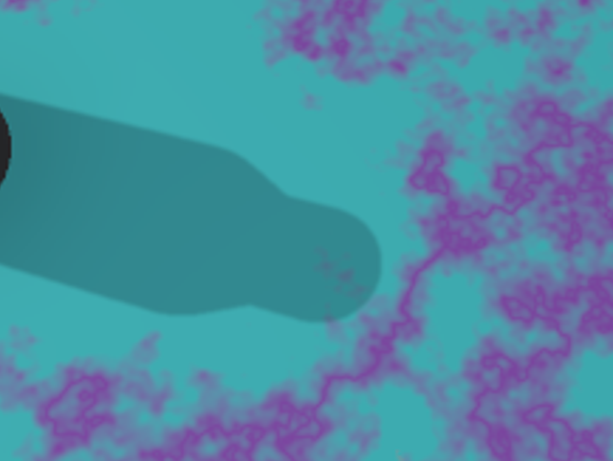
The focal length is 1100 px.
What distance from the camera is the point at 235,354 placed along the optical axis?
0.29 meters

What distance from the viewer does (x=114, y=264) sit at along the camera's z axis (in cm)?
30.3

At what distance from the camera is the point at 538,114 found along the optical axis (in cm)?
31.0

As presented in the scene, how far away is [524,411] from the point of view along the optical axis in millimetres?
280

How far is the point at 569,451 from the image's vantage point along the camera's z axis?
0.904 feet
